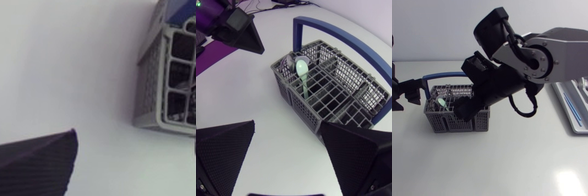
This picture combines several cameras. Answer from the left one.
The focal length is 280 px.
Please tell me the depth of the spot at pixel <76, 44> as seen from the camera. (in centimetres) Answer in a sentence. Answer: The spot at pixel <76, 44> sits 28.8cm from the camera.
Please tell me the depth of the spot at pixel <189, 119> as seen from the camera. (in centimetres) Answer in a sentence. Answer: The spot at pixel <189, 119> sits 16.1cm from the camera.
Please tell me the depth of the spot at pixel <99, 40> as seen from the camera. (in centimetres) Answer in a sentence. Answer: The spot at pixel <99, 40> sits 28.9cm from the camera.
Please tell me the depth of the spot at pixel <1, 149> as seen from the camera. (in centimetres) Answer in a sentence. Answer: The spot at pixel <1, 149> sits 7.6cm from the camera.
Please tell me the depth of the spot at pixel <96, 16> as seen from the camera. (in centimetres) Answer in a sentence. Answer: The spot at pixel <96, 16> sits 29.2cm from the camera.
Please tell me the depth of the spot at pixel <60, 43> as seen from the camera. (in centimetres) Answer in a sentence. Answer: The spot at pixel <60, 43> sits 28.7cm from the camera.
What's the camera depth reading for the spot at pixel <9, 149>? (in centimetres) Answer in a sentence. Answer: The camera depth at the spot at pixel <9, 149> is 7.6cm.
